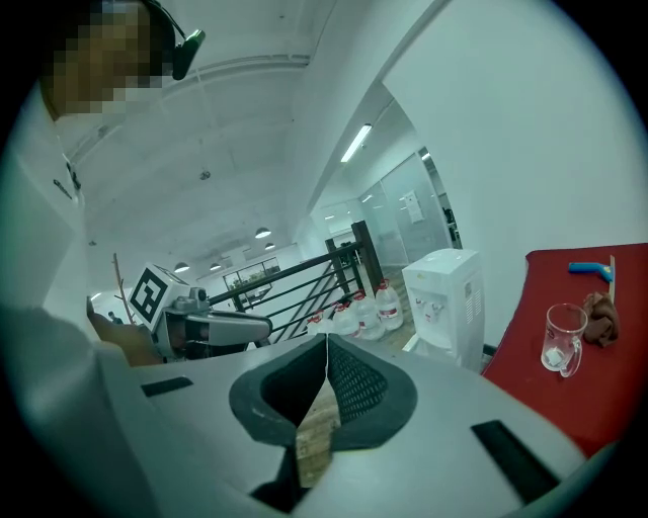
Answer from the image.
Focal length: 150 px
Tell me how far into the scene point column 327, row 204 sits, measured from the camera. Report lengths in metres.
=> Looks like 4.397 m.
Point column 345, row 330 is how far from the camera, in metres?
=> I'd say 1.381 m.
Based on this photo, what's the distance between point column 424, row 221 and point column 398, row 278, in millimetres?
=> ~1440 mm
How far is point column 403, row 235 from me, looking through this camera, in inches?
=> It's 145.4 in away.
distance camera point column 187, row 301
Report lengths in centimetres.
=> The camera is 16.3 cm from point column 187, row 301.
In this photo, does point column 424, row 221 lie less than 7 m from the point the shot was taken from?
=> yes
